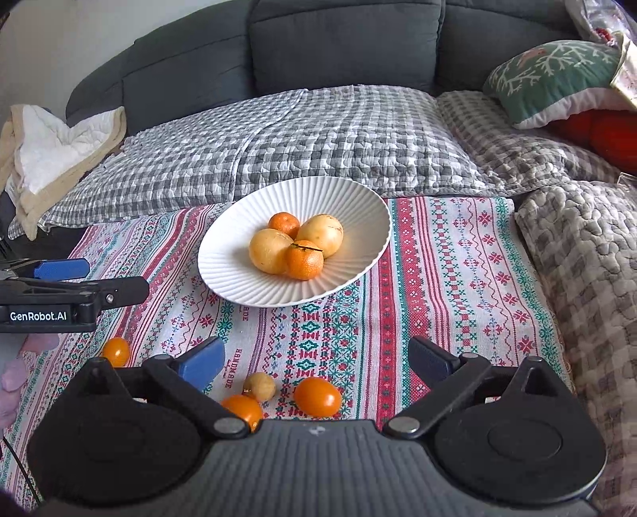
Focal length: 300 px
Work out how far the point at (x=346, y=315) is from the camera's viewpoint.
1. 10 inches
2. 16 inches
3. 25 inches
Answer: 1. 10 inches
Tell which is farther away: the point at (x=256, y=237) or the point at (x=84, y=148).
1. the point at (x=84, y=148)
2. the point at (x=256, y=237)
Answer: 1. the point at (x=84, y=148)
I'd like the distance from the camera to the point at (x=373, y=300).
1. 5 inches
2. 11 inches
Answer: 2. 11 inches
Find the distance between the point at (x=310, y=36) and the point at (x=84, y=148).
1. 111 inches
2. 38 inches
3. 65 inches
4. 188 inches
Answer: 2. 38 inches
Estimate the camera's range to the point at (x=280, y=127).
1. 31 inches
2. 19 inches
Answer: 2. 19 inches
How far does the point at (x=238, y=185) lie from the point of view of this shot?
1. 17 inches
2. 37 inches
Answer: 1. 17 inches
